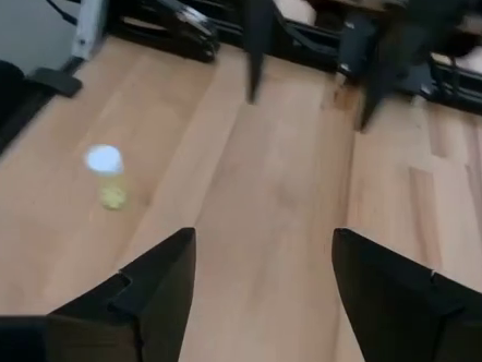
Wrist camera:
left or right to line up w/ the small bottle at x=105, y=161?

left

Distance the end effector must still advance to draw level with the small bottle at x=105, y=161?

I'd say 16.7 centimetres.

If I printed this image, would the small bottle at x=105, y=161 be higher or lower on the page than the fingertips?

The small bottle at x=105, y=161 is higher in the image.

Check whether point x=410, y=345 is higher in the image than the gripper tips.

No.

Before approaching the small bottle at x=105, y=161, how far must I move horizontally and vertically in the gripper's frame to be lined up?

Go 11.3 centimetres to the left and 2.8 centimetres down.

